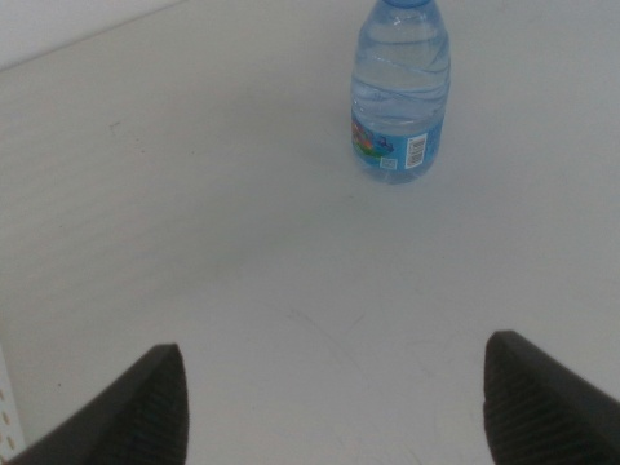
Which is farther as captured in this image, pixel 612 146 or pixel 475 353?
pixel 612 146

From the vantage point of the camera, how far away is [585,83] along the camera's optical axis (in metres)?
0.474

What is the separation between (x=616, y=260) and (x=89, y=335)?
0.351 metres

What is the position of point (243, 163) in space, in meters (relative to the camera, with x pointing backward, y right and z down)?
(-0.464, -0.053, -0.055)

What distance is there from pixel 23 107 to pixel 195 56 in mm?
157

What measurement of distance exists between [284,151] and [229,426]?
0.713ft

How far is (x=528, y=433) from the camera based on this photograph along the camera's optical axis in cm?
9.7

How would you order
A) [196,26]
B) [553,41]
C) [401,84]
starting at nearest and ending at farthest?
1. [401,84]
2. [553,41]
3. [196,26]

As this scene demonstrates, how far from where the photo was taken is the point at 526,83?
18.93 inches

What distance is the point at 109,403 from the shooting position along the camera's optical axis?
0.092 metres

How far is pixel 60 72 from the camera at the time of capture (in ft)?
1.776

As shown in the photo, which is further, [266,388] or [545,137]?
[545,137]

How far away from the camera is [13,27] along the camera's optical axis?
0.497 m

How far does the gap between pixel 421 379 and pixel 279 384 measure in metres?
0.087

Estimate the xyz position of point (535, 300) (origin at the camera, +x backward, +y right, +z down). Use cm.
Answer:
(-37.4, 14.4, 4.3)

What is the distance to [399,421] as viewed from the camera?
341 millimetres

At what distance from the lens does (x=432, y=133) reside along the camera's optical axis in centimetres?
38.6

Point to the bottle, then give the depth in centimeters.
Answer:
[399, 89], 34.5 centimeters
